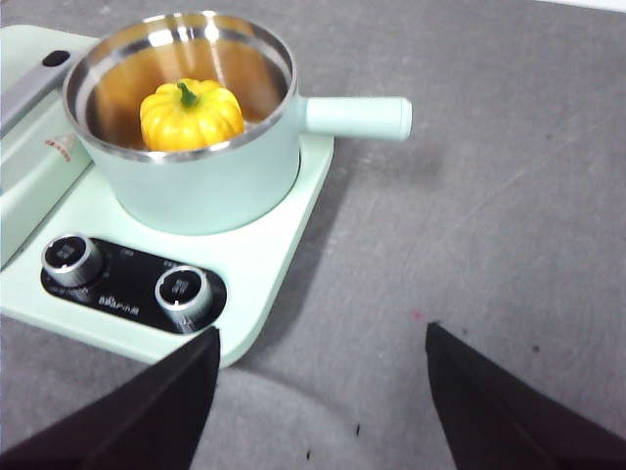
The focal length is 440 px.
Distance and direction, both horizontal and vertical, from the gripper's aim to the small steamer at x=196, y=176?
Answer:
8.0 centimeters left, then 0.4 centimeters up
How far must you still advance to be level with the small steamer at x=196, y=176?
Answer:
~17.1 centimeters
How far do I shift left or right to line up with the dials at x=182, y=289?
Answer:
9.0 centimeters left
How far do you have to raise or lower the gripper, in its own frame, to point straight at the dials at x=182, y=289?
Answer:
6.5 centimeters down
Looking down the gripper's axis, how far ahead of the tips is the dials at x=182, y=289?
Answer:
~14.9 centimeters
